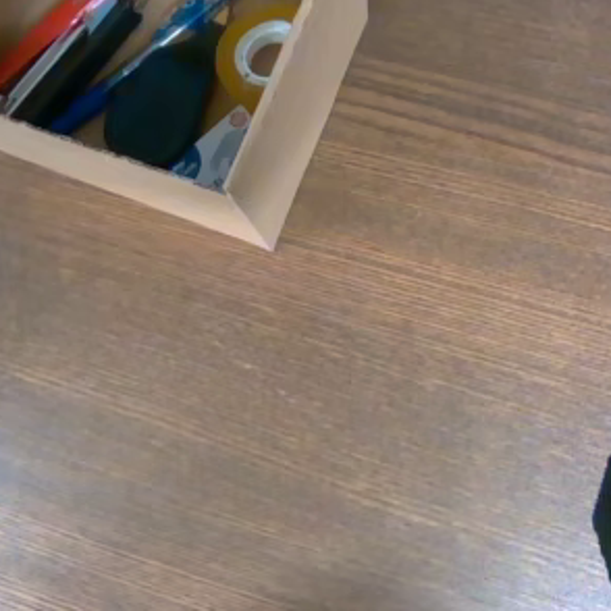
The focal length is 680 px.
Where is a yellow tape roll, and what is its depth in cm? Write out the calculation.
Location: (258, 30)
Edges: (231, 91), (266, 9)
Size in pixels = sqrt((266 - 231)**2 + (91 - 9)**2) = 89 px
Physical size ~ 4.7 cm
Depth = focal length * physical size / size in pixels = 680 * 4.7 / 89 = 35.9 cm
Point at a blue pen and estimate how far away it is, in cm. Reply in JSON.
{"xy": [194, 15], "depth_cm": 35.5}
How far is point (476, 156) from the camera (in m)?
0.331
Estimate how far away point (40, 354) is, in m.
0.342
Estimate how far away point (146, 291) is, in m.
0.341
